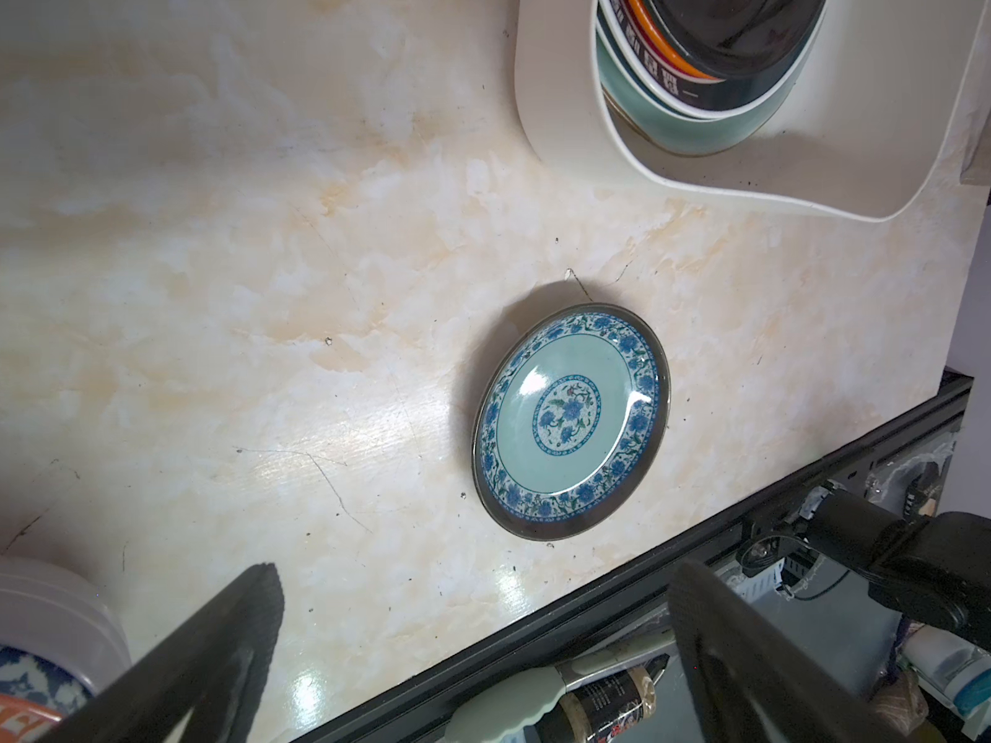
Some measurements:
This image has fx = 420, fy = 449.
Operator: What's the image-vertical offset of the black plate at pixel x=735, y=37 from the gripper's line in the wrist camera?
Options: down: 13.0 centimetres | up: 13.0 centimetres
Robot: up: 13.0 centimetres
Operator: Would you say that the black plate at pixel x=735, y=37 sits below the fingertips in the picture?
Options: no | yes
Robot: no
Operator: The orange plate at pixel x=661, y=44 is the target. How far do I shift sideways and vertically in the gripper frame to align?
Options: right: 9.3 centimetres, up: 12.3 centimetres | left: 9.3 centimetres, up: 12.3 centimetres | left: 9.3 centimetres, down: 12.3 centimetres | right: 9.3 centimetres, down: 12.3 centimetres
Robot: right: 9.3 centimetres, up: 12.3 centimetres
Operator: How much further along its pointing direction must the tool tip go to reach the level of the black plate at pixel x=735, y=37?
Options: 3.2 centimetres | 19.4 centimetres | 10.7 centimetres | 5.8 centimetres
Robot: 19.4 centimetres
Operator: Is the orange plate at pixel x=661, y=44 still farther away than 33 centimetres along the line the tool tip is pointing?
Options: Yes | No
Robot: No
